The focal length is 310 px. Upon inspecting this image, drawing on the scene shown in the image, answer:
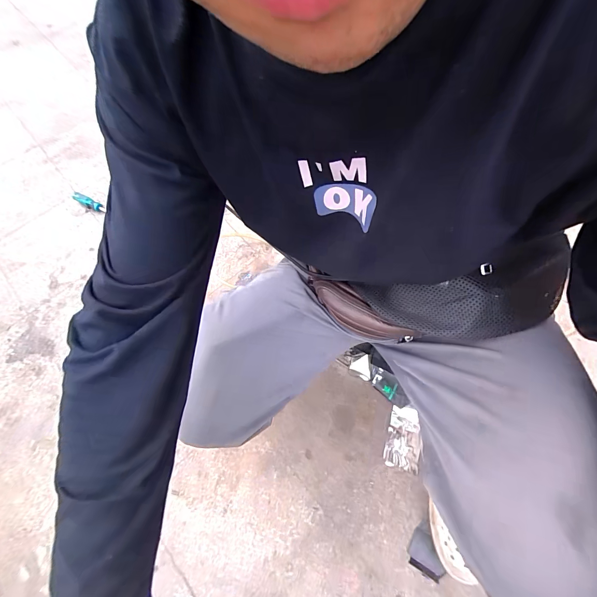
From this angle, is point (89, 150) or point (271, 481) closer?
point (271, 481)

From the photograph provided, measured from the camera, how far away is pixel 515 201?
211mm

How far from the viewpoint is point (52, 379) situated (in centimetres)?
80.5

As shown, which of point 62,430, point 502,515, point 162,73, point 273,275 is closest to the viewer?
point 162,73

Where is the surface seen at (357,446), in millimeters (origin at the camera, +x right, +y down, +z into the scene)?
(138, 348, 739)

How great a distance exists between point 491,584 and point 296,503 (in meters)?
0.531

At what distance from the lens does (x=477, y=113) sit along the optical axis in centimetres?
17.3

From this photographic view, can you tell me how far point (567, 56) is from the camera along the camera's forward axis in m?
0.143

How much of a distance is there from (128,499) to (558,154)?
393 millimetres

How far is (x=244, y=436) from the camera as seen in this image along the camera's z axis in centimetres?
51.0

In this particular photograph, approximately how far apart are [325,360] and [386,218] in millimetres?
323

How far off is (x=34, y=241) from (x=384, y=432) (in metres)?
1.155

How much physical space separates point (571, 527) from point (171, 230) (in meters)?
0.386

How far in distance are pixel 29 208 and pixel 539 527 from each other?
4.670ft

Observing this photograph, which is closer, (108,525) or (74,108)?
(108,525)

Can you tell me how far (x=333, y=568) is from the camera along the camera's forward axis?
2.122ft

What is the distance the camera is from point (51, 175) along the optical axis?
3.644 ft

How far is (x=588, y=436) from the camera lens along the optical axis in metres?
0.260

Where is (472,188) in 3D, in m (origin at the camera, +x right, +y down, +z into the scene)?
(0.115, -0.072, 0.206)

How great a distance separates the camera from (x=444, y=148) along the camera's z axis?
0.636 feet

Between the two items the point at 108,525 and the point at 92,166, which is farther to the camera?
the point at 92,166

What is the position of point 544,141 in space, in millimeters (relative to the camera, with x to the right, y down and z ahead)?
(134, -86, 171)

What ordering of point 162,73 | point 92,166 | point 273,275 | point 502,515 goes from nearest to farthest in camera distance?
1. point 162,73
2. point 502,515
3. point 273,275
4. point 92,166
